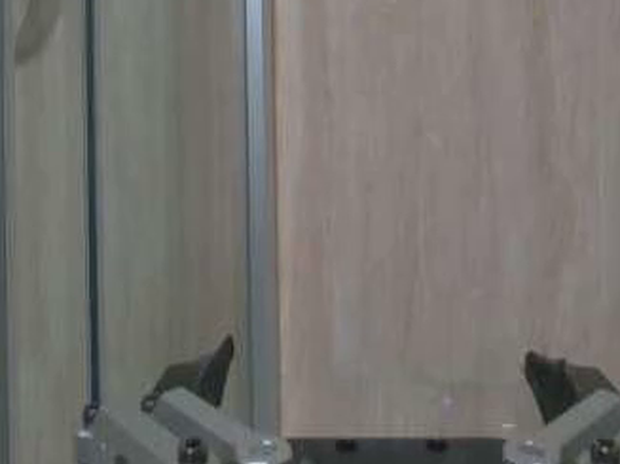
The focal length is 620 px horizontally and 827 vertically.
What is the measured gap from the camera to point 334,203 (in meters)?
0.856

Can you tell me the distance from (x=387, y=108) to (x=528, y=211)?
0.215 meters

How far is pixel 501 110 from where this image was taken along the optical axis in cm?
79.0

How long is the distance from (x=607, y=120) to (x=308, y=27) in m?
0.415

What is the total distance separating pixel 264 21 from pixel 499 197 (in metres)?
0.367

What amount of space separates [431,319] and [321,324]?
0.153m

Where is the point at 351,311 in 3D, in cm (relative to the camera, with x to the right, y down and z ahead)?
(5.7, 8.2, 85.5)

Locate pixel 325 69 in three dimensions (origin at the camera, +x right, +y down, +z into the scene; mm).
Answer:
(20, -172, 852)

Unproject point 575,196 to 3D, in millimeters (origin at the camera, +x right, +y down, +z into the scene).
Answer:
(346, -35, 774)

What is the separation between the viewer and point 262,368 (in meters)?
0.855

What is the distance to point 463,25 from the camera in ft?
2.616

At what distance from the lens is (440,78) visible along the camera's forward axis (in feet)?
2.653

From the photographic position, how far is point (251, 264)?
853 mm

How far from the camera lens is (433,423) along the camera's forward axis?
2.732ft

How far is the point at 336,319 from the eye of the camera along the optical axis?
86.1cm

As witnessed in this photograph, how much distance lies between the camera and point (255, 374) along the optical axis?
2.805 ft

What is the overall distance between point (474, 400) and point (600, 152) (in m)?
0.297

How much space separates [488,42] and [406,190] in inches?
7.27
